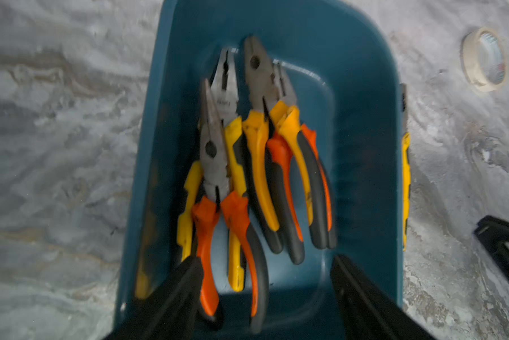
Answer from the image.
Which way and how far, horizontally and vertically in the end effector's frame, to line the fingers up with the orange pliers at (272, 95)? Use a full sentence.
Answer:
The sideways and vertical offset from the gripper's axis to the orange pliers at (272, 95) is 0.004 m right and 0.063 m up.
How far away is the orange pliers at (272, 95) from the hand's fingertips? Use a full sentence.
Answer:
The orange pliers at (272, 95) are located 0.114 m from the end effector's fingertips.
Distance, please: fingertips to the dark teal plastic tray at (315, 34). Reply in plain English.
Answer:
Distance from the fingertips to the dark teal plastic tray: 0.163 m.
